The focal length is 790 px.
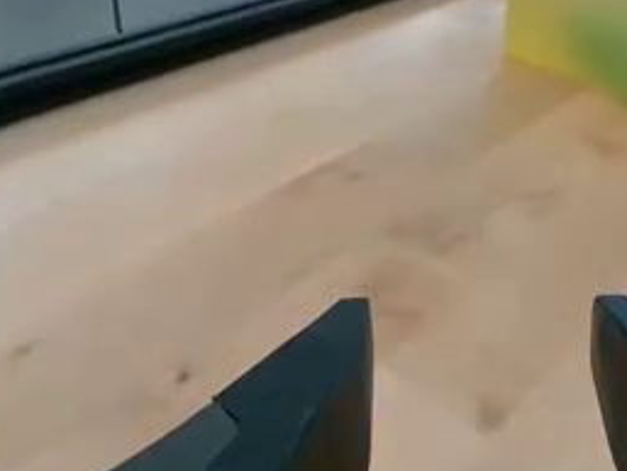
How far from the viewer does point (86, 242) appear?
1.013ft

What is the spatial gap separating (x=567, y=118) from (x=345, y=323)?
0.374 m

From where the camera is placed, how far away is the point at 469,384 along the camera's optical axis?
0.265m

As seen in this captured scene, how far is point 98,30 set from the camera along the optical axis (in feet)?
7.934

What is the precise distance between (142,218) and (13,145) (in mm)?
78

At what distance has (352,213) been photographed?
34.0 centimetres

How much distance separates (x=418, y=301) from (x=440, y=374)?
3.7 cm

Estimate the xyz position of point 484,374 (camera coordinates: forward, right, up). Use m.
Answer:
(0.269, 0.059, -0.048)

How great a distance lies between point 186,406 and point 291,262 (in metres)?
0.079

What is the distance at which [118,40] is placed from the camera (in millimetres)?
406

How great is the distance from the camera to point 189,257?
306 mm

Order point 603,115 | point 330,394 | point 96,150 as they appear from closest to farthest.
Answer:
point 330,394
point 96,150
point 603,115

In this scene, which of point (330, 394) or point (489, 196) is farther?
point (489, 196)

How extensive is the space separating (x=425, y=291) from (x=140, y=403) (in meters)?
0.112

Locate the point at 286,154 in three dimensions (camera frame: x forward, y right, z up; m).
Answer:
(0.372, -0.011, 0.038)

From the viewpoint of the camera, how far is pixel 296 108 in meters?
0.411

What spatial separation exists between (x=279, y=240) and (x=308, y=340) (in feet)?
0.757

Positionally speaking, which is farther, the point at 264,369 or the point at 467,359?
the point at 467,359

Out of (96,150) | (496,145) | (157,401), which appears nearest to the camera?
(157,401)

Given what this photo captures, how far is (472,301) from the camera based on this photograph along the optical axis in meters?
0.300

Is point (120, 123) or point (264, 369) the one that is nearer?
point (264, 369)

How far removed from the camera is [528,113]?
1.420 ft

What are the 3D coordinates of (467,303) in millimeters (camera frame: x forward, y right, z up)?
(298, 59, -26)
